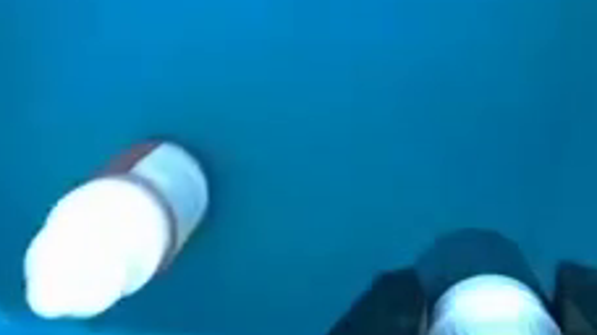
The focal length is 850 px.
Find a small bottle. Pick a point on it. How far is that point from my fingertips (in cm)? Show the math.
Where the fingertips would meet: at (478, 290), depth ≈ 11.0 cm
Small bottle: at (121, 223), depth ≈ 12.4 cm
Ahead = object depth - fingertip depth = 12.4 - 11.0 = 1.4 cm
Right of the fingertips ≈ -5.1 cm
Down from the fingertips ≈ -0.7 cm
Distance = √(ahead² + right² + down²) = √(1.4² + (-5.1)² + (-0.7)²) = 5.3 cm
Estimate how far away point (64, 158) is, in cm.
15.5
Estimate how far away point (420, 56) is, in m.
0.15
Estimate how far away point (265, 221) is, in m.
0.16
